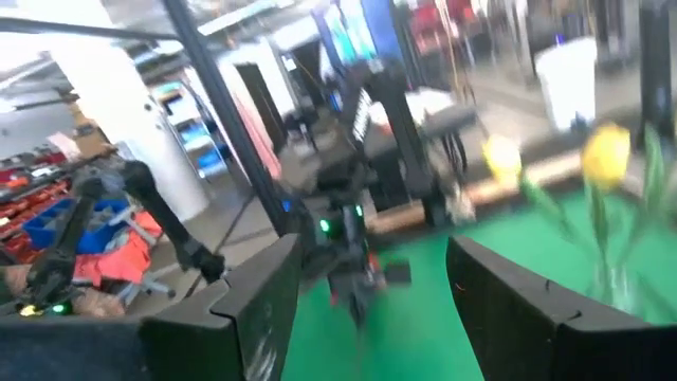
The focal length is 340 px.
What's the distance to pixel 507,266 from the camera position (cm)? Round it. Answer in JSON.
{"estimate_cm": 8}
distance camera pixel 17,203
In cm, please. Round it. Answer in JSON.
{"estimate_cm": 285}
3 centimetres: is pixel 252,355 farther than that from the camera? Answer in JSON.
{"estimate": true}
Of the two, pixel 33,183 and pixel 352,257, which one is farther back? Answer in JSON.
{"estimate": "pixel 33,183"}
